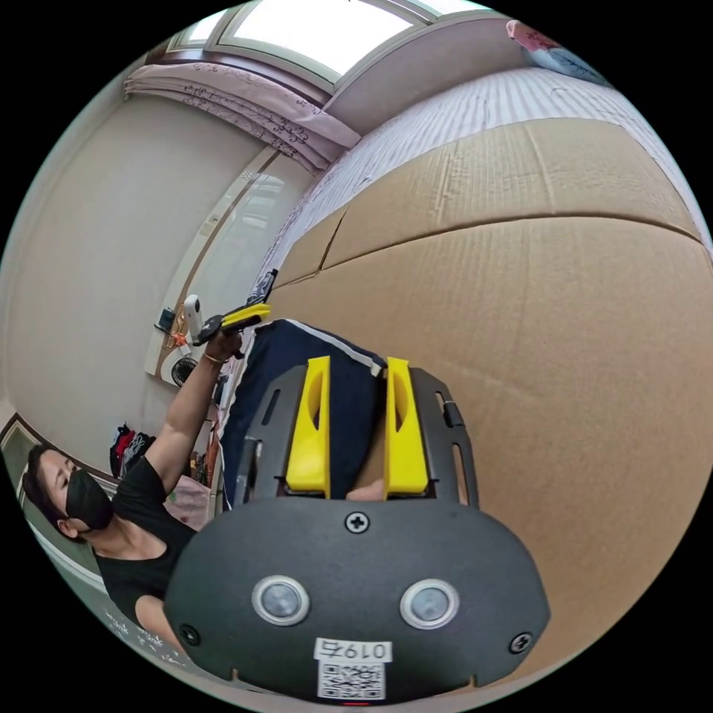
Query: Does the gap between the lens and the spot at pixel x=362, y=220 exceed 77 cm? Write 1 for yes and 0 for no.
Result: 0
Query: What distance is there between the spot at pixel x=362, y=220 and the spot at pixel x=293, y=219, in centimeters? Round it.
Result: about 141 cm
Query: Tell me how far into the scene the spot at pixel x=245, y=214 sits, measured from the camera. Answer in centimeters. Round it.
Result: about 147 cm
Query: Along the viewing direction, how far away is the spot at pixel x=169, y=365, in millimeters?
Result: about 1333 mm
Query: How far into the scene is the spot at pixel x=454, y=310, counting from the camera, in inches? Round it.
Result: about 8 in
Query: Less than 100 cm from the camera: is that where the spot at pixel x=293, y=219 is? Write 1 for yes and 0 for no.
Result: 0
